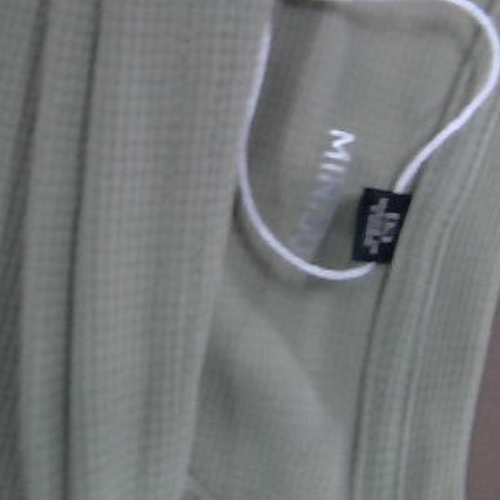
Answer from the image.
Depth reading at the black neck label? Round it.
15 cm
